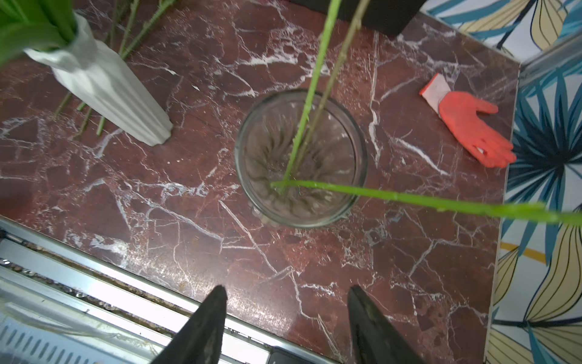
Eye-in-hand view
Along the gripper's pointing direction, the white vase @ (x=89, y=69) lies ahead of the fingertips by 0.154 m.
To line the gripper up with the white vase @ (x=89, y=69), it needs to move 0.189 m left.
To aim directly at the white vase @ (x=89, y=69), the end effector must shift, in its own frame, up.
